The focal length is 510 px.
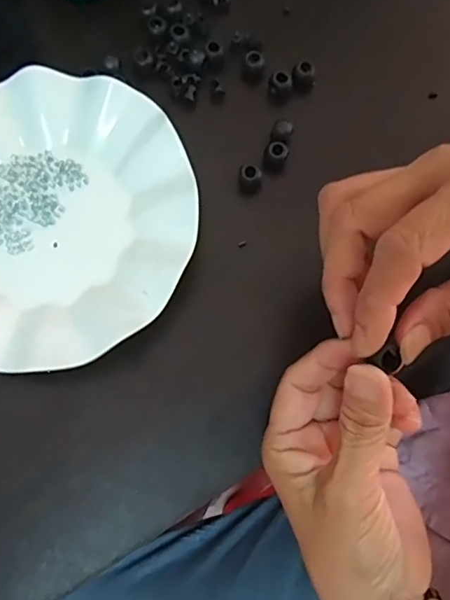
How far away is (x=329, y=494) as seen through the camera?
212mm

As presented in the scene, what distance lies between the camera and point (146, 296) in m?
0.29

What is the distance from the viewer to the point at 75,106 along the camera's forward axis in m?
0.33

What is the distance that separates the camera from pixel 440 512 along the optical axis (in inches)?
12.65

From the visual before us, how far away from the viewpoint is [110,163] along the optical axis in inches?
12.88

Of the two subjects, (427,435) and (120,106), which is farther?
(427,435)

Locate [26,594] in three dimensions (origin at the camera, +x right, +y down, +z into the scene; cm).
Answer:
(-10.7, 15.8, 26.5)

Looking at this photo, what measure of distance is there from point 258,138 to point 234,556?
15.17 inches

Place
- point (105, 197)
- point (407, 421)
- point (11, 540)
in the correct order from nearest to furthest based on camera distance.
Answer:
point (407, 421) → point (11, 540) → point (105, 197)

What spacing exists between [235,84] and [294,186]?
8.6cm

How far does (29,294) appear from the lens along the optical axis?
306 mm

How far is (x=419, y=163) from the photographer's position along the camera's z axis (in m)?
0.22

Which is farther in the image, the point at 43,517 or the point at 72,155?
the point at 72,155

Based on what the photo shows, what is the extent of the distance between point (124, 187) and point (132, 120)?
0.04 metres

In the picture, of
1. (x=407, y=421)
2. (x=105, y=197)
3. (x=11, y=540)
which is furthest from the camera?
(x=105, y=197)

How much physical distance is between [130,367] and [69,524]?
9.5cm

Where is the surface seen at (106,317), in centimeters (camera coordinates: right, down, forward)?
(-6.8, 1.1, 29.4)

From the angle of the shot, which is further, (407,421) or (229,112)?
(229,112)

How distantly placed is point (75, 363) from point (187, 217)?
0.351 ft

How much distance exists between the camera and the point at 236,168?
1.096 feet

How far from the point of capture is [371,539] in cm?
20.9

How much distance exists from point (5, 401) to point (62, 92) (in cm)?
19.5

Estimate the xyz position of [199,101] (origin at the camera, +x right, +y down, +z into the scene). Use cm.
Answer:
(-1.7, -13.1, 34.6)
